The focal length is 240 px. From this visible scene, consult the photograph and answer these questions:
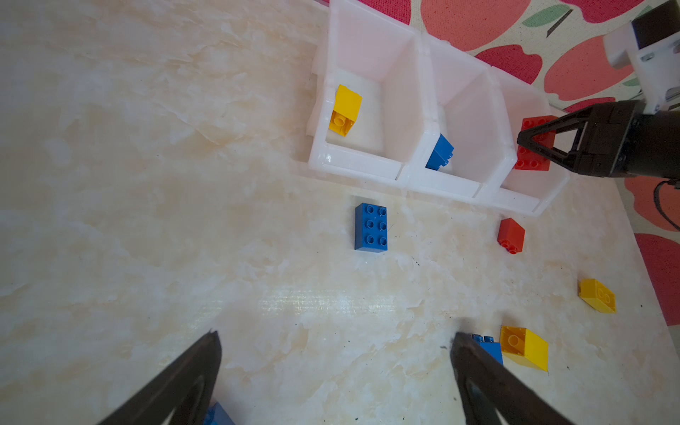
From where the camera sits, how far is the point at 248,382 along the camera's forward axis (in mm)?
201

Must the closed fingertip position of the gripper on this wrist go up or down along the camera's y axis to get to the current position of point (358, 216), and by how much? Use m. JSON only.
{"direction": "up", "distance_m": 0.041}

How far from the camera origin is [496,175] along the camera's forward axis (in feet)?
0.990

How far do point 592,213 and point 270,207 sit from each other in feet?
2.082

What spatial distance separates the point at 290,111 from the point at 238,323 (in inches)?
8.81

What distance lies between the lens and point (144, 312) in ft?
0.622

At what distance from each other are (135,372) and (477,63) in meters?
0.484

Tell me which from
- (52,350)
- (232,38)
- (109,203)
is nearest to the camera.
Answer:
(52,350)

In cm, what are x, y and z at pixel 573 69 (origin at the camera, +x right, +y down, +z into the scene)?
(51.7, -27.9, 51.5)

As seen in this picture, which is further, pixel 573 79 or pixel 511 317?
pixel 573 79

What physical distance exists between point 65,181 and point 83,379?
0.469 ft

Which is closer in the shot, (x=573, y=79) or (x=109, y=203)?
(x=109, y=203)

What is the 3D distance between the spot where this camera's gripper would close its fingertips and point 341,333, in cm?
16.1

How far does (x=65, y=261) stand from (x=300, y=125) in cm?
23.8

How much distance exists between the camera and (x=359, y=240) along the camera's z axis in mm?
263

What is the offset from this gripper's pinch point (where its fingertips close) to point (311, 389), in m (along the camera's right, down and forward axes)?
(-0.021, 0.104, 0.122)

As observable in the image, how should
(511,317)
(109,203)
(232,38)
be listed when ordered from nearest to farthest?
(109,203) → (232,38) → (511,317)

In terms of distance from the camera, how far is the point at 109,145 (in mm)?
213

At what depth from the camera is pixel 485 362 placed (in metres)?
0.075

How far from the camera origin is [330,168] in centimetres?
25.2

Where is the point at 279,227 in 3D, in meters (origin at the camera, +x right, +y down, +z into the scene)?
(-0.058, 0.020, 0.248)

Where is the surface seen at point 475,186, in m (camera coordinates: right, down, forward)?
(0.182, -0.026, 0.310)

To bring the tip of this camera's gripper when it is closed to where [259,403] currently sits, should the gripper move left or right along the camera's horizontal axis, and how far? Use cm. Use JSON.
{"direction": "left", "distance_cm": 6.3}

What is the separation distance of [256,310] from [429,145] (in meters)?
0.235

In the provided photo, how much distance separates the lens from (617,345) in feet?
1.287

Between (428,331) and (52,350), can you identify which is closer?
(52,350)

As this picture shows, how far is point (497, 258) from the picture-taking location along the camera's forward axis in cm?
34.9
